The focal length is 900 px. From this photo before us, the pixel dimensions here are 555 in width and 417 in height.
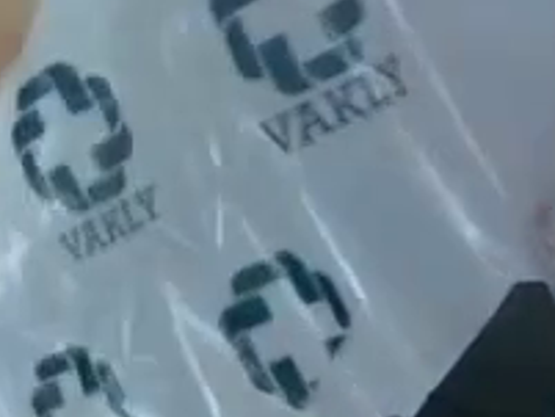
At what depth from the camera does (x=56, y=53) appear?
6.56 inches

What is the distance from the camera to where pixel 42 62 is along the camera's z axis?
0.168 m

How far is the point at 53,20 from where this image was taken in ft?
0.543

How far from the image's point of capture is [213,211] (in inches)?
6.45

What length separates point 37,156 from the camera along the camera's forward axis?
172 mm

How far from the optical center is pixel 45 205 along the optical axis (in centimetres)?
17.4

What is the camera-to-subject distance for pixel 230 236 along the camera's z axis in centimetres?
16.4

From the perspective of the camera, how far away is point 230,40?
0.155 m
